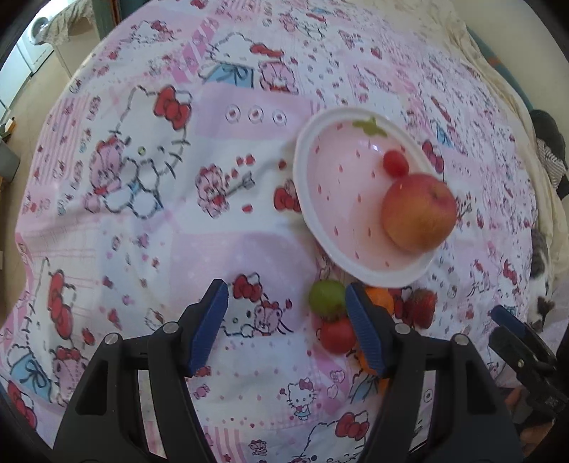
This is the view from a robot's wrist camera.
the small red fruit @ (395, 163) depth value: 9in
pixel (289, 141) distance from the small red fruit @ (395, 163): 5in
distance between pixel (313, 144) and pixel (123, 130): 7in
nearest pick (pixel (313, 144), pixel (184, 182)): pixel (184, 182)
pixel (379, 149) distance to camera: 9in
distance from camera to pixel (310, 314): 7in
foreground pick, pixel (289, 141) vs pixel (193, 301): pixel (193, 301)
